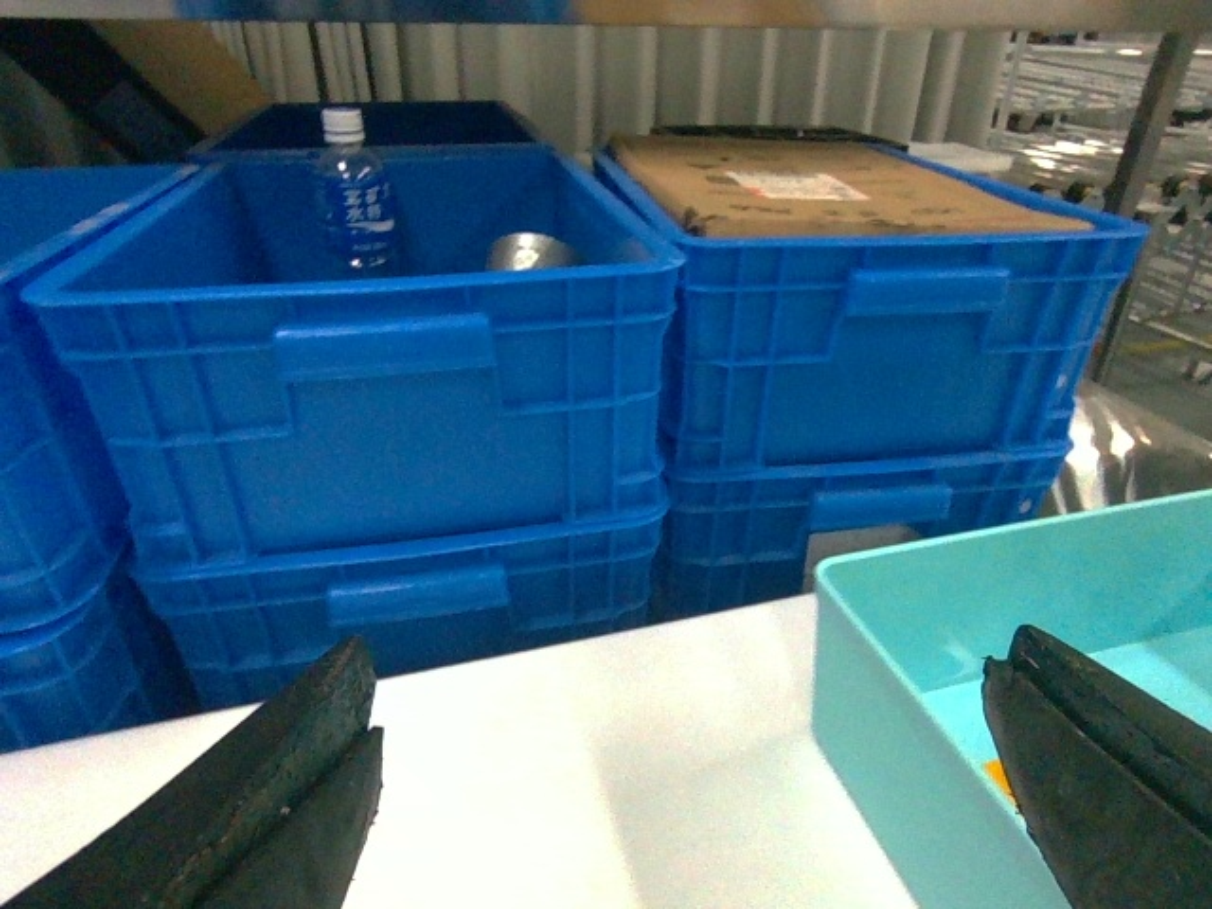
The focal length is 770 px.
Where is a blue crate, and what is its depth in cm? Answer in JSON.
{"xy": [288, 406], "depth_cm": 38.8}
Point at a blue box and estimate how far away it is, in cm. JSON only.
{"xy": [739, 531], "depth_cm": 55.0}
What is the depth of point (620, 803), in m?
0.36
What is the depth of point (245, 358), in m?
0.37
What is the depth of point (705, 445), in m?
0.51
